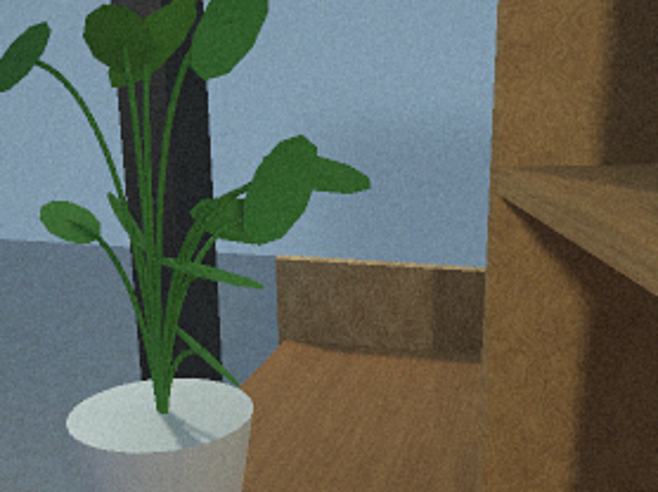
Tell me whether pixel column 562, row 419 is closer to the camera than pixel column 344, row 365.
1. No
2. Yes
2. Yes
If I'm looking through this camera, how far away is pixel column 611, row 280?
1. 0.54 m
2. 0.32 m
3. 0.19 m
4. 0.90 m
1. 0.54 m
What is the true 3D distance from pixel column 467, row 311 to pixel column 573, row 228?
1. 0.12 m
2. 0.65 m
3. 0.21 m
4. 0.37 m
2. 0.65 m
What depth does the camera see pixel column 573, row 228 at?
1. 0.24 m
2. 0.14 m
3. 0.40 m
3. 0.40 m
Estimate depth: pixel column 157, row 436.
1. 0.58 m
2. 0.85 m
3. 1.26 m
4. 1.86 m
1. 0.58 m
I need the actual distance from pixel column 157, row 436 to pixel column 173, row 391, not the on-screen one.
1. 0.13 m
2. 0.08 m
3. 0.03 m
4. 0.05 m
2. 0.08 m
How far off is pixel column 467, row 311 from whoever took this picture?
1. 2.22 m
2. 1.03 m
2. 1.03 m
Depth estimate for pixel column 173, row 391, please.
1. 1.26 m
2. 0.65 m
2. 0.65 m
